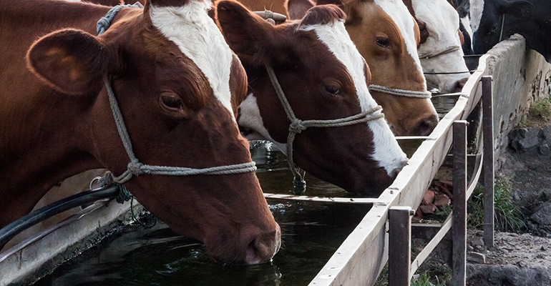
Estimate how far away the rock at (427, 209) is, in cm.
574.2
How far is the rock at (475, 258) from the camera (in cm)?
512.1
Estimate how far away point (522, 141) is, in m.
8.227
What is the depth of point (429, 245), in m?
3.643
